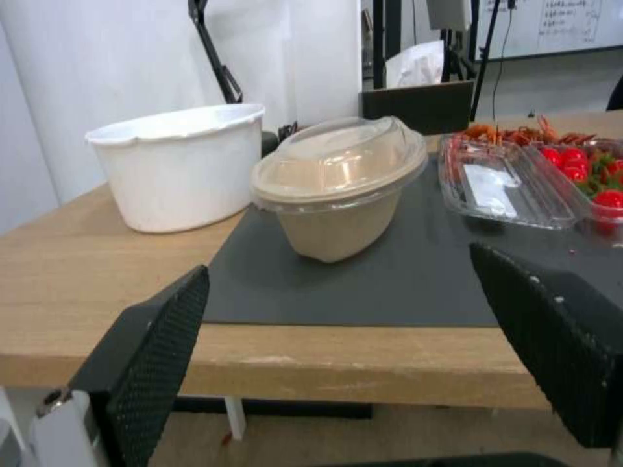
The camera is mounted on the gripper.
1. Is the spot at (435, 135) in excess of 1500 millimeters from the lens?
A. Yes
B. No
B. No
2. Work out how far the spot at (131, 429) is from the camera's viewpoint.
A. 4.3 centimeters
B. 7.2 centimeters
B. 7.2 centimeters
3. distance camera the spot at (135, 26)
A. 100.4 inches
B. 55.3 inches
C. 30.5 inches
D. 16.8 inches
C. 30.5 inches
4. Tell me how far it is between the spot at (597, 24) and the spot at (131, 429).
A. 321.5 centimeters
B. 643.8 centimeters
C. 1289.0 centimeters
A. 321.5 centimeters
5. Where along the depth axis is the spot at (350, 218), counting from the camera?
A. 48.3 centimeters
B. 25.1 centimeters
B. 25.1 centimeters
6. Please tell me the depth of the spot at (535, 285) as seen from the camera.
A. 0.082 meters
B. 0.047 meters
A. 0.082 meters
